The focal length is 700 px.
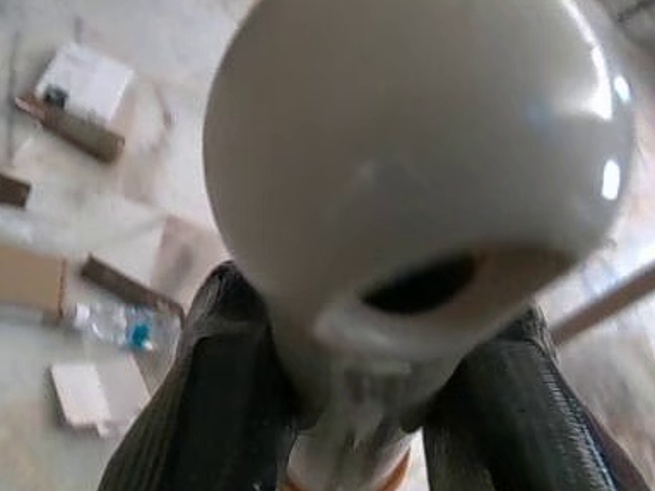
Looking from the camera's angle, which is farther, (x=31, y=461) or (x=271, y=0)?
(x=31, y=461)

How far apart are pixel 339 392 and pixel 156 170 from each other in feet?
3.444

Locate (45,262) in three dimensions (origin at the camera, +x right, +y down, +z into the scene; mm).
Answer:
(-354, 22, 858)

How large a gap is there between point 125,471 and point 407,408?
33 millimetres

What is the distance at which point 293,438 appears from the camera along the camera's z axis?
8.5 centimetres

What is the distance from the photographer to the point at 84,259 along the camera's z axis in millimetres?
925

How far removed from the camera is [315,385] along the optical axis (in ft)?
0.252

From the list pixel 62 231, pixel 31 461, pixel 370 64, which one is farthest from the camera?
pixel 62 231

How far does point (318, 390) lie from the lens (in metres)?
0.077

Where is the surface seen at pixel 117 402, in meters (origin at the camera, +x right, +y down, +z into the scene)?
(-0.258, 0.193, 0.837)

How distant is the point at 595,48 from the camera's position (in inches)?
2.87

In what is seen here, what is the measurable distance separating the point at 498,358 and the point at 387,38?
0.034 m

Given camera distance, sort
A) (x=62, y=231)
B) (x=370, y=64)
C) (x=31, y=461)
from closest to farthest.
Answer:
(x=370, y=64) < (x=31, y=461) < (x=62, y=231)

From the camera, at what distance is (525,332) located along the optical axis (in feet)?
0.253

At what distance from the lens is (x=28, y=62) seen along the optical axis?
3.515 feet

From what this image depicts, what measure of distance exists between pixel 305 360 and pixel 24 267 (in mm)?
850

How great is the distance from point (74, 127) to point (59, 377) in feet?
1.284

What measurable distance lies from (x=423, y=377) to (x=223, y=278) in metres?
0.029

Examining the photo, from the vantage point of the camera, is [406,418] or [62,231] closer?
[406,418]

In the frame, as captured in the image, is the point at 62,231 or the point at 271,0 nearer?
the point at 271,0

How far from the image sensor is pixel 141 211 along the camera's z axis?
1.022 meters

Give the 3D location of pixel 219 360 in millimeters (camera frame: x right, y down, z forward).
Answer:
(-11, 12, 71)

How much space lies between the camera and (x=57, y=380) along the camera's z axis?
0.812 m
